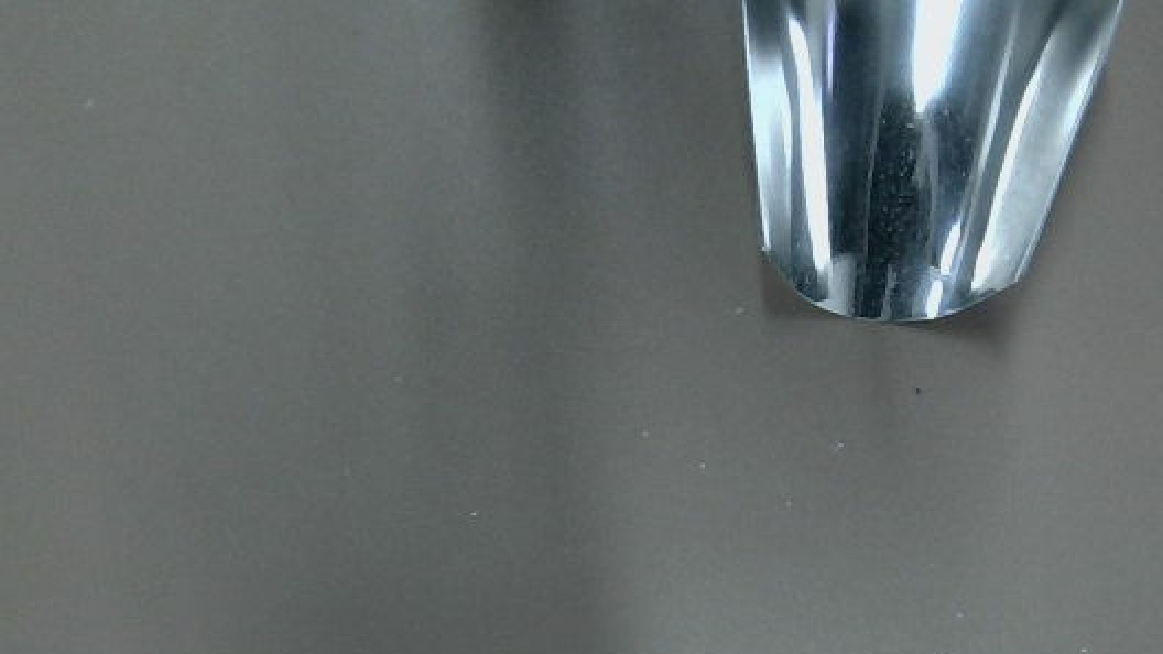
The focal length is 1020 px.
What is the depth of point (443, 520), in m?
0.295
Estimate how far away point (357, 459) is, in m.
0.294
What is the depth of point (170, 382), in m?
0.293
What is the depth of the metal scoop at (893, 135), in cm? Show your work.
Physical size ≈ 8.3 cm
Opposite edges: (752, 135), (1078, 135)
Apparent size = 1078 - 752 = 326 px
Distance from the camera = focal length × physical size / apparent size = 1020 × 8.3 / 326 = 26.0 cm
